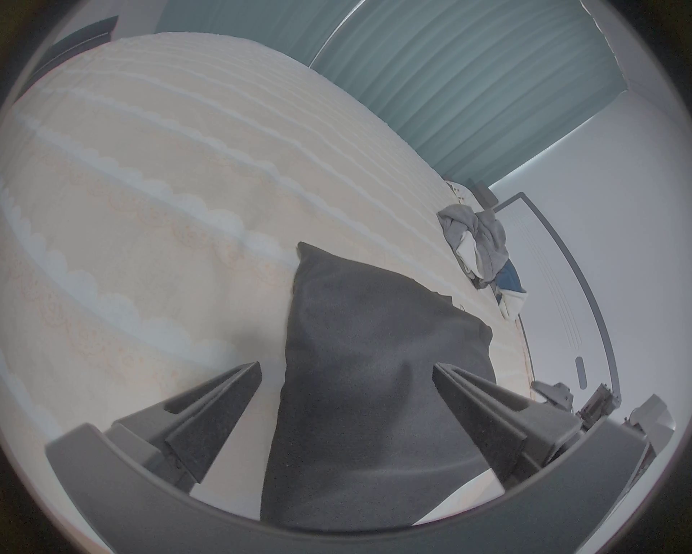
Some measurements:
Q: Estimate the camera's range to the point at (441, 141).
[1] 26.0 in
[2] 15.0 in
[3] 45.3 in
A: 3
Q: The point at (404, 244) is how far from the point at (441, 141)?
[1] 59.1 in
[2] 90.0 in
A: 1
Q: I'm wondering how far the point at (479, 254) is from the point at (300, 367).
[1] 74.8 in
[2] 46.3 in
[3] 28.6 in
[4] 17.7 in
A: 4
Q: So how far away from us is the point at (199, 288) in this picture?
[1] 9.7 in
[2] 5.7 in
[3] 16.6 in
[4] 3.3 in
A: 4
